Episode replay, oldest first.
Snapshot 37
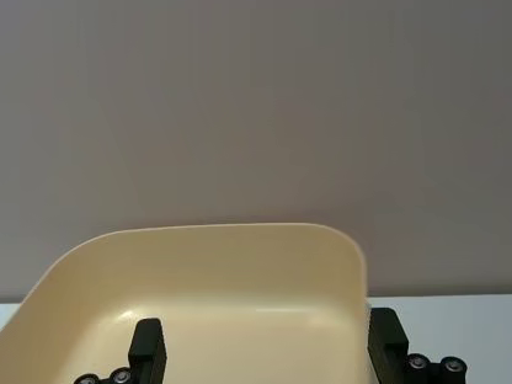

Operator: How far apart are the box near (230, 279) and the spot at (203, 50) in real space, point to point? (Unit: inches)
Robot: 7.3 inches
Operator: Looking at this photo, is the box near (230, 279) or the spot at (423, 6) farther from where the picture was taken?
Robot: the box near (230, 279)
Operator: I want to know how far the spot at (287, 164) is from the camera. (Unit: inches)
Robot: 13.7 inches
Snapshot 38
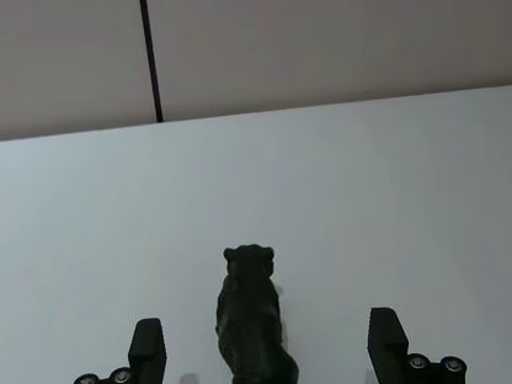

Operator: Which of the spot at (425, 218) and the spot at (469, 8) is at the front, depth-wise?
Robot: the spot at (425, 218)
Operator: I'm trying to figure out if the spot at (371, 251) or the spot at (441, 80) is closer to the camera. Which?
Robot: the spot at (371, 251)
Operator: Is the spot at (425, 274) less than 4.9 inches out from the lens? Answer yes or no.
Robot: no
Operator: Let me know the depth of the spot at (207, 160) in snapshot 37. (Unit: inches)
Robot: 14.0 inches
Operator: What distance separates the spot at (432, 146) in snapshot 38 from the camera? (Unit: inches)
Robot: 13.6 inches
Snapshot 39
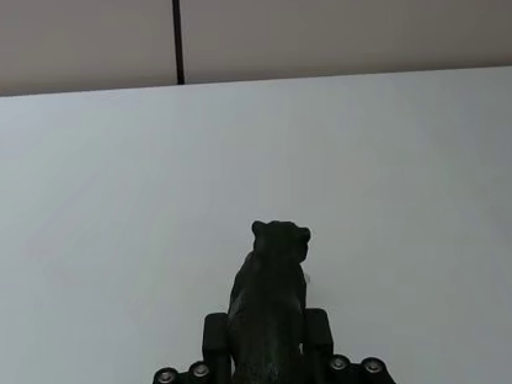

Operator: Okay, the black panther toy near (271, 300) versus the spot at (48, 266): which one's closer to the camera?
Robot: the black panther toy near (271, 300)
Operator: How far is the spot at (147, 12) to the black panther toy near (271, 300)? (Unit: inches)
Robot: 8.2 inches
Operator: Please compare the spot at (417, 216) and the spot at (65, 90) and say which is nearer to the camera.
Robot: the spot at (417, 216)
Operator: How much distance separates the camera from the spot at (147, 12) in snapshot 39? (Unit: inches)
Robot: 11.4 inches
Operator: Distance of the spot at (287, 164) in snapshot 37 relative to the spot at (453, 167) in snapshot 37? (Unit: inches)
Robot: 4.4 inches
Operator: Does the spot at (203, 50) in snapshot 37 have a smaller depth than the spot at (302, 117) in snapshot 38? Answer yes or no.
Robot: yes
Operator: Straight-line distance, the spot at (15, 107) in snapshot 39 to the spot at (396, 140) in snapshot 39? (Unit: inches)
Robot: 9.1 inches
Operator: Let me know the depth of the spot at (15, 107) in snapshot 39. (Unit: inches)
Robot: 11.5 inches
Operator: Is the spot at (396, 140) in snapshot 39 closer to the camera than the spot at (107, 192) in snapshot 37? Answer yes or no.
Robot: yes
